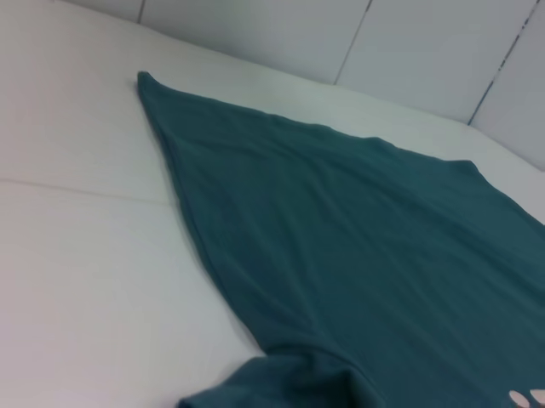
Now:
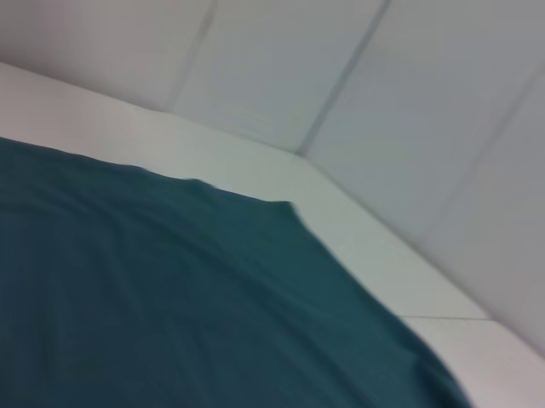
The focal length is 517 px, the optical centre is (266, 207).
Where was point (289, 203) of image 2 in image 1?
[469, 162]
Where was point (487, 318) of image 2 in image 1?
out of view
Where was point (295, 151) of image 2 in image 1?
[464, 120]
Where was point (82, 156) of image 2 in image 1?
[279, 116]
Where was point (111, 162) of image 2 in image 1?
[302, 122]
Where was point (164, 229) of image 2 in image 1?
[358, 174]
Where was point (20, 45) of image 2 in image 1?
[212, 31]
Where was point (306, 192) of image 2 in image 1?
[483, 156]
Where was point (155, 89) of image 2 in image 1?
[326, 63]
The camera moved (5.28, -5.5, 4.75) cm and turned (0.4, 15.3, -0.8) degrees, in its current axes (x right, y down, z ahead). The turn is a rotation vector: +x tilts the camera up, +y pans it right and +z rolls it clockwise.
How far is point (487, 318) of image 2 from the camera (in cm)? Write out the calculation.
Same point in image 1: out of view, so can't triangulate
Depth by eye ≈ 83.1 cm
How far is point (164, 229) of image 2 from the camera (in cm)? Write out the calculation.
Same point in image 1: (358, 174)
Lens distortion: small
Corrected for the turn = (358, 174) rotated by (-0.4, -15.3, 0.8) degrees = (219, 178)
Shift in x = 219 − 164 = 55 px
Pixels from centre = 219 − 266 = -47 px
Depth = (focal length × move right − pixels from centre × move ahead) / shift = (517 × 5.28 − (-47) × 4.75) / 55 = (2729.76 − (-223.25)) / 55 = 2953.01 / 55 = 53.7 cm
